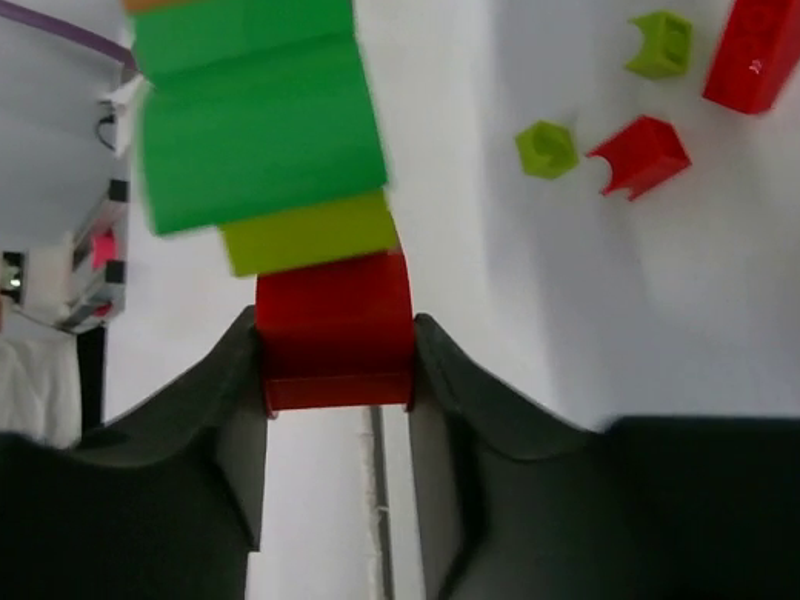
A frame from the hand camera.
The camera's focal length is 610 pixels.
Is the green curved brick @ (263, 134) narrow enough to fit between fingers that open to 7 centimetres?
A) No B) Yes
B
With respect to the image's vertical axis, is the green curved brick @ (263, 134) displaced down or up from the yellow-green brick @ (351, 226)?
A) up B) down
A
